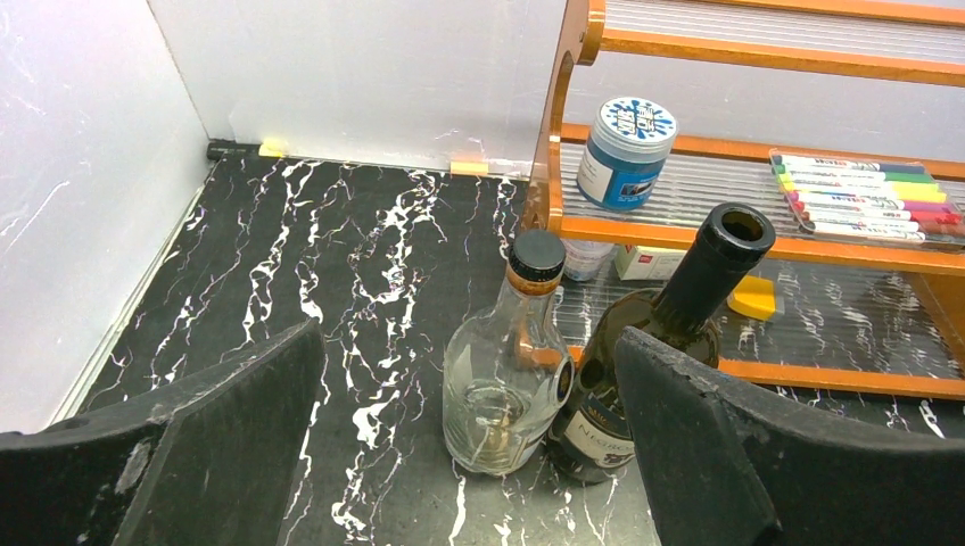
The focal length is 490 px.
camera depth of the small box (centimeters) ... 51
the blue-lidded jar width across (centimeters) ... 6
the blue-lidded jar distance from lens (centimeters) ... 37
